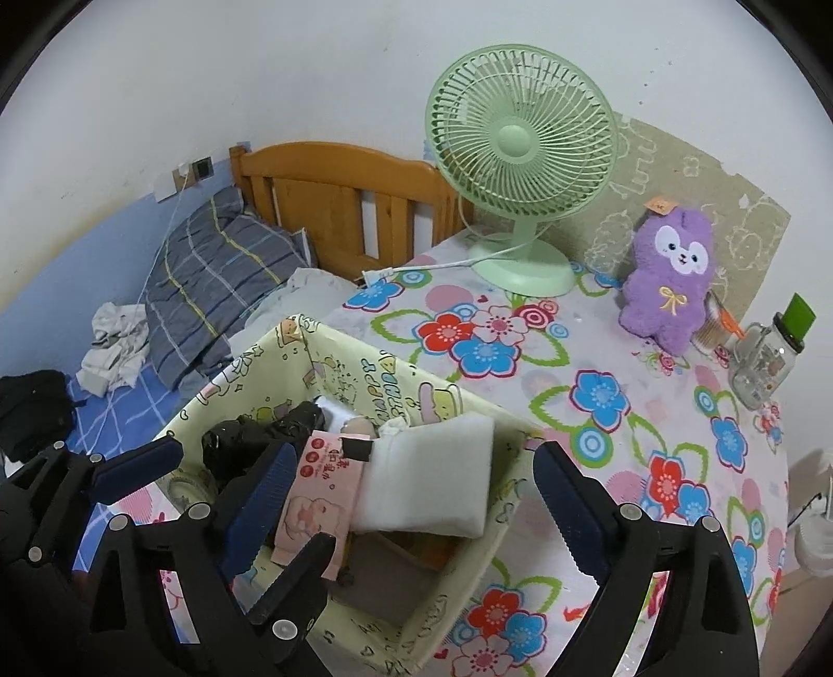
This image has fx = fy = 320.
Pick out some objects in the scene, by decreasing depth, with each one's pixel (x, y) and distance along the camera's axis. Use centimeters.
- wooden headboard: [316, 187], 77.2 cm
- white cloth: [314, 293], 57.2 cm
- white power plug: [370, 277], 44.8 cm
- purple plush toy: [668, 287], 32.9 cm
- green electric fan: [522, 134], 25.3 cm
- white cloth: [392, 427], 20.9 cm
- white cloth: [433, 478], 15.8 cm

